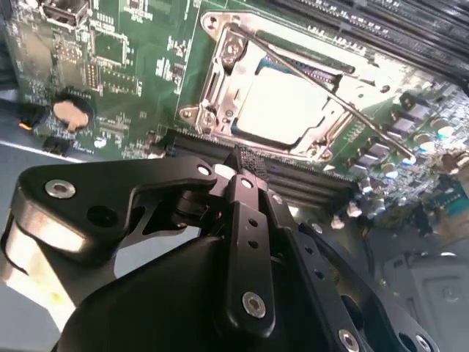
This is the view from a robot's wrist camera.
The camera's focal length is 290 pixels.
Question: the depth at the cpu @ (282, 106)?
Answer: 15.3 cm

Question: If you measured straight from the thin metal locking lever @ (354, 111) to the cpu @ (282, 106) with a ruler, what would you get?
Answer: 4.0 cm

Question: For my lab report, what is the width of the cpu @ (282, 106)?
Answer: 4.3 cm

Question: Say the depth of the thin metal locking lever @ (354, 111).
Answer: 15.6 cm

